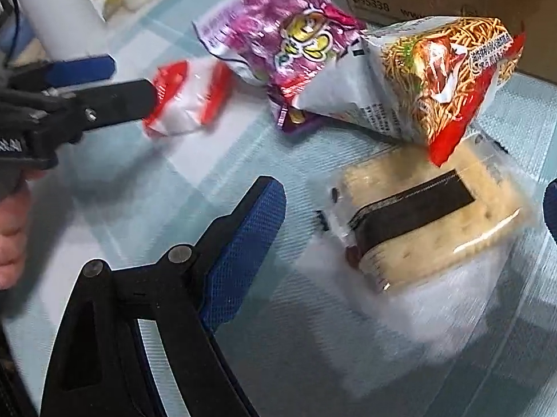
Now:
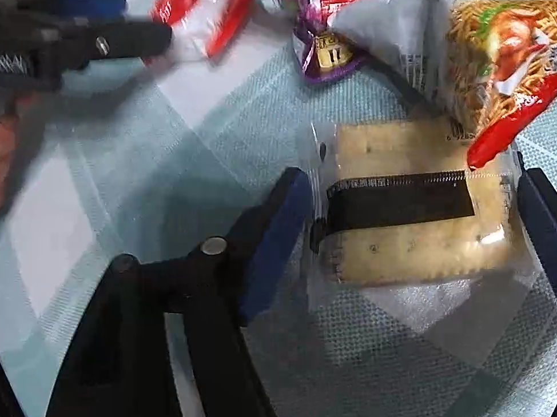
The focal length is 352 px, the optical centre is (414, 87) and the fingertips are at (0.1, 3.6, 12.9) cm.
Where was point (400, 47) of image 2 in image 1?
[356, 103]
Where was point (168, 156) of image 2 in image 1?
[178, 212]
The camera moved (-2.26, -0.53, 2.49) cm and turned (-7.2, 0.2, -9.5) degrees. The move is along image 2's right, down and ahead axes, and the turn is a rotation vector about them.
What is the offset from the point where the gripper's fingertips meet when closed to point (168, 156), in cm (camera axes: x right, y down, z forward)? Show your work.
Same point in image 1: (178, 212)
Lens distortion: too large to triangulate
Depth by eye ≈ 13.4 cm
Right of the camera ≈ -11.6 cm
Down from the camera ≈ 3.2 cm
Offset = (right, down, depth) - fingertips = (-11.6, 3.2, 13.4) - (0.1, 3.6, 12.9) = (-11.7, -0.4, 0.5) cm
Would the fingertips close on that exact spot? no
